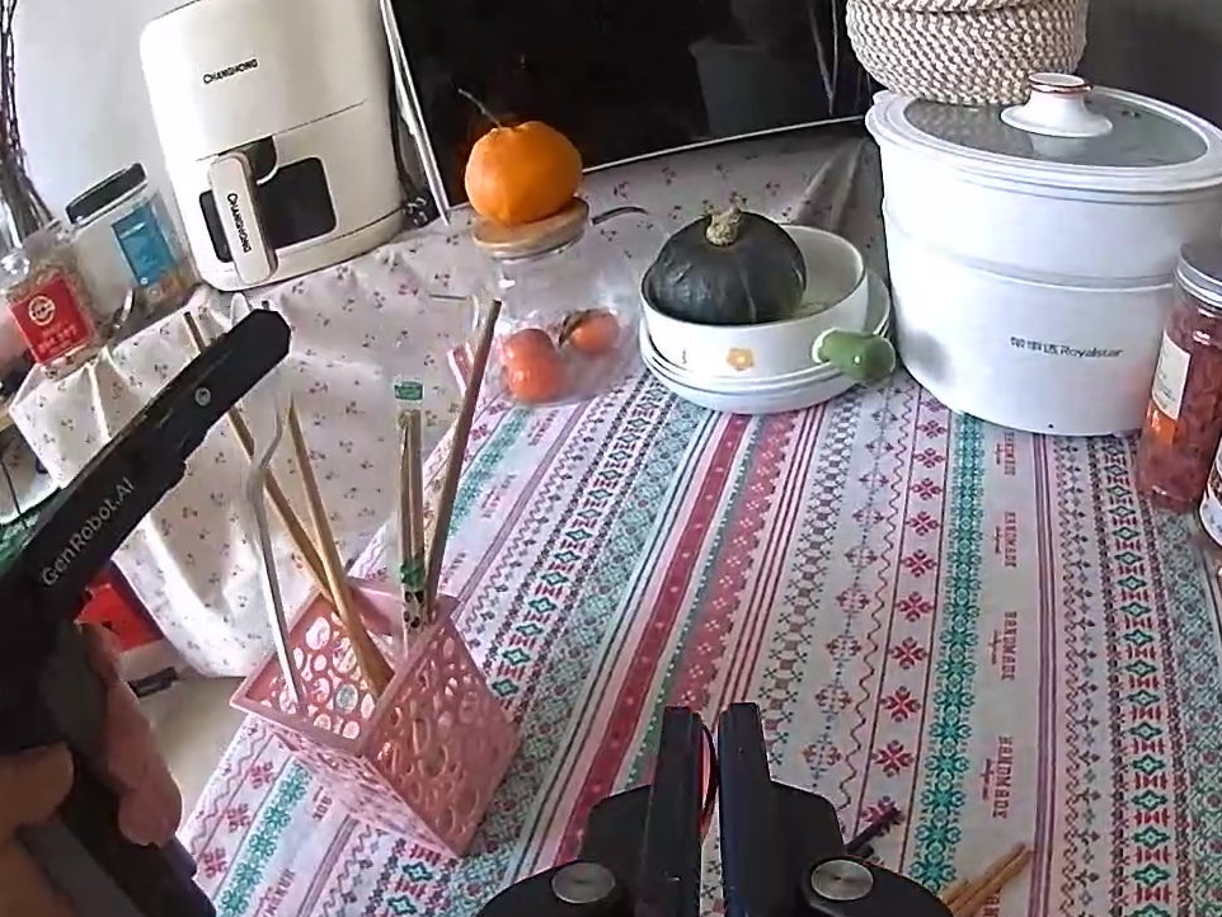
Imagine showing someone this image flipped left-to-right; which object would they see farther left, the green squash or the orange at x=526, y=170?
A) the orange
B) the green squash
B
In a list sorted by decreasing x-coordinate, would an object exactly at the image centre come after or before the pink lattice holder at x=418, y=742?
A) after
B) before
B
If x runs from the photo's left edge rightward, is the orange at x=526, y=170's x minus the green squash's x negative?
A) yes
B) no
A
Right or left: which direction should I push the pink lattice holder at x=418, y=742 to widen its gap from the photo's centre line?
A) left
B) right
A
